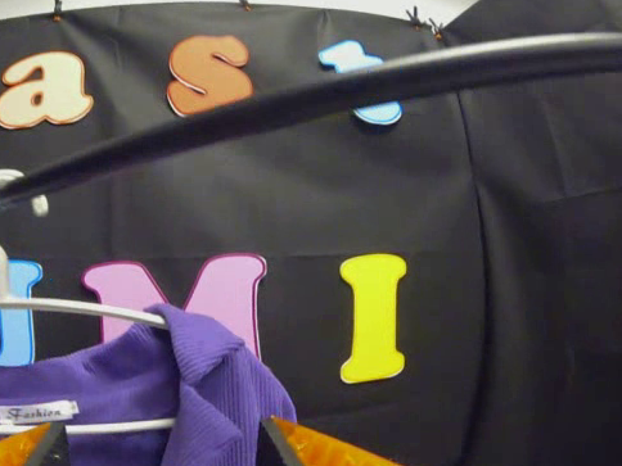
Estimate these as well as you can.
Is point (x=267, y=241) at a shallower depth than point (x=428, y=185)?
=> yes
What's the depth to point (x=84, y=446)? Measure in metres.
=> 0.208 m
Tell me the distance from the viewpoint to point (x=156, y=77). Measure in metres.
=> 0.818 m
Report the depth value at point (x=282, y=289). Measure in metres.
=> 0.771 m
